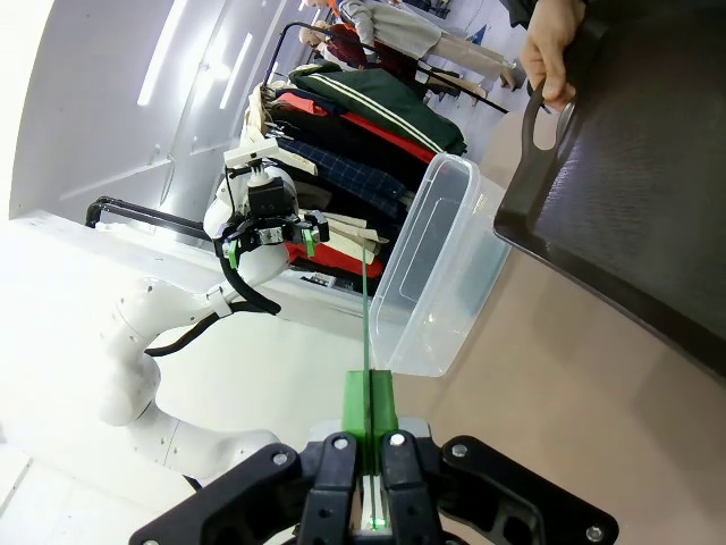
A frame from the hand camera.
Input: Where along the depth axis is pixel (396, 383), counting from the camera? (Unit: m)
Output: 0.79 m.
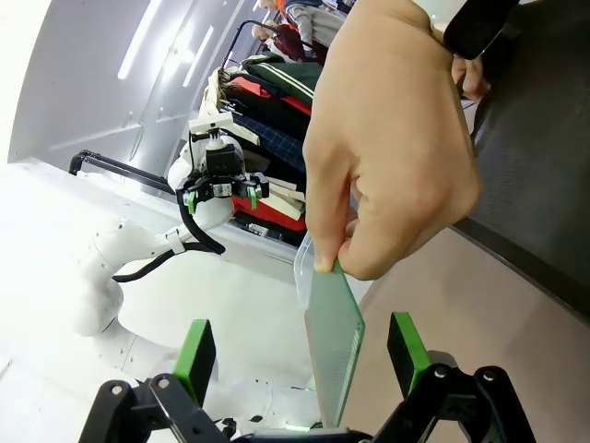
Input: Where along the depth axis is pixel (103, 261), counting from the camera? (Unit: m)
Output: 0.66 m.
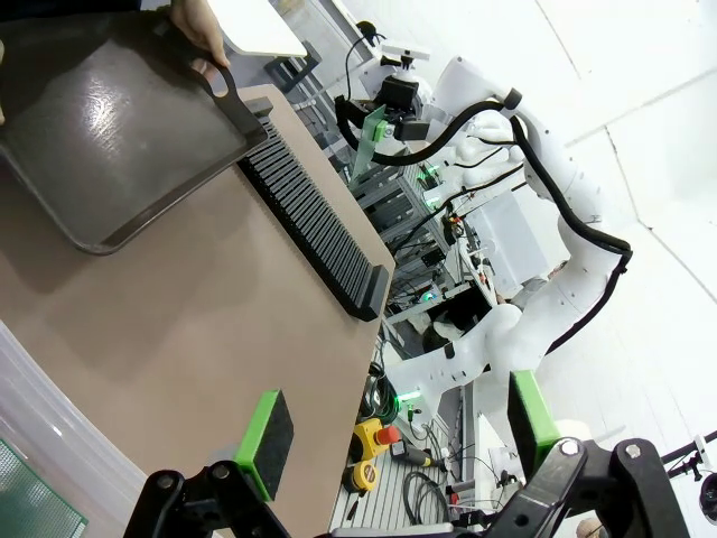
Input: Where along the depth axis is pixel (255, 101), counting from the camera? (Unit: m)
Output: 0.76 m.
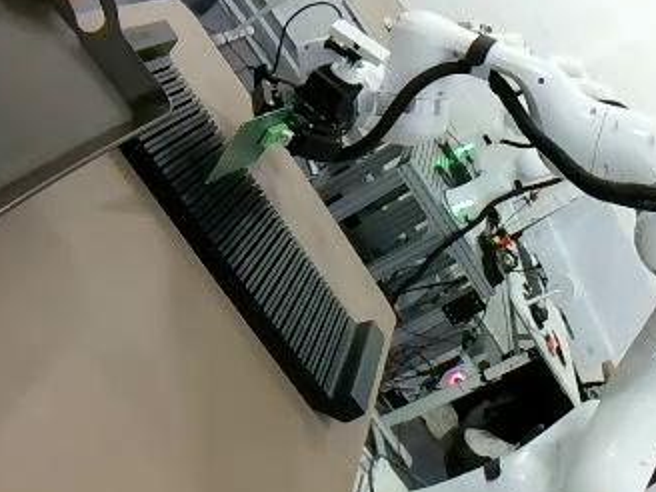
Input: Where along the depth axis is pixel (145, 221), counting from the camera? (Unit: m)
Output: 0.68 m.
